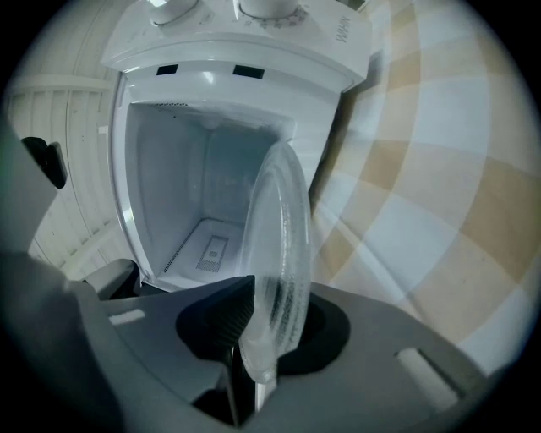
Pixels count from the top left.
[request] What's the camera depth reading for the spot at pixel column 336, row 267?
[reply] roughly 9.4 cm
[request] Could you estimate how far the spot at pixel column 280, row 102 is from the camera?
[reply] roughly 9.0 cm
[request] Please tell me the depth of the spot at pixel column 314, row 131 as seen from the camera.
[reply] roughly 10.2 cm
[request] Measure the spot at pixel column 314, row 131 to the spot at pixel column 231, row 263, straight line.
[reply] roughly 32.1 cm
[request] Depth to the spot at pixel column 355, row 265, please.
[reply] roughly 7.6 cm
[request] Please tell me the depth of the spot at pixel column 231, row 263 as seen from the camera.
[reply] roughly 31.0 cm
